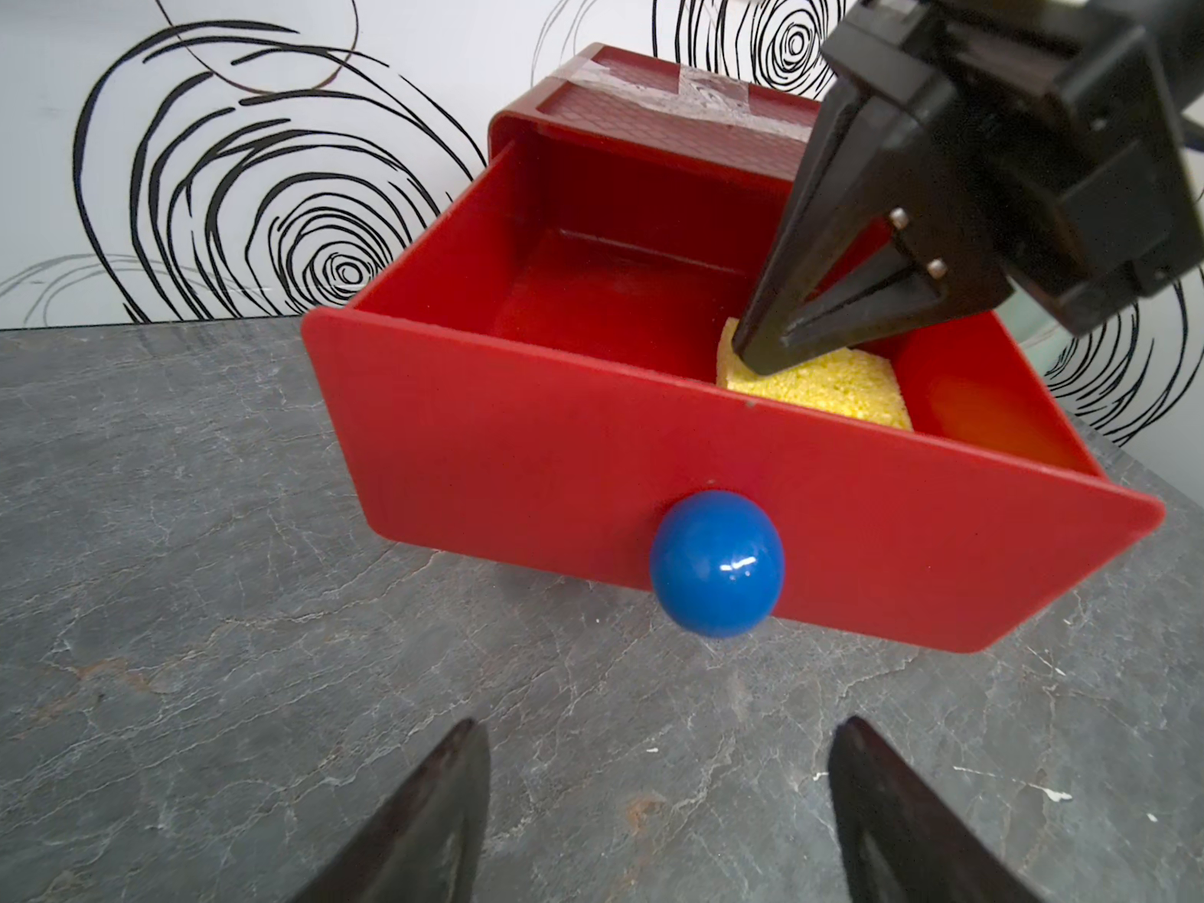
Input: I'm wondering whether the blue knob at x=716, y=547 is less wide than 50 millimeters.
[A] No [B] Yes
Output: [B]
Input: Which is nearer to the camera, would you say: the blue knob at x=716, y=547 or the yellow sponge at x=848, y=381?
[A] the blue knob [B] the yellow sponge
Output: [A]
